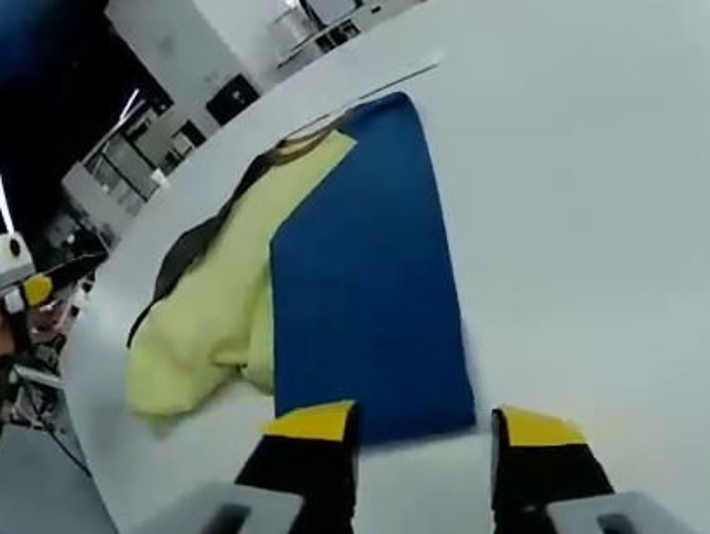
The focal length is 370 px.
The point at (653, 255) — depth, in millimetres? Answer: 109 millimetres.
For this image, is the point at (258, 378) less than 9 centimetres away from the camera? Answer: no
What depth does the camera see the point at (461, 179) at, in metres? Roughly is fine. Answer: It's roughly 0.22 metres from the lens.
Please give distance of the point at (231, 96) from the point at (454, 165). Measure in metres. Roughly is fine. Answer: Roughly 2.77 metres in a straight line.
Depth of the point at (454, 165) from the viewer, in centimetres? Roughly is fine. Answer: That's 23 centimetres.
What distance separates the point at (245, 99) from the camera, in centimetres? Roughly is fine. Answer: Roughly 250 centimetres from the viewpoint.
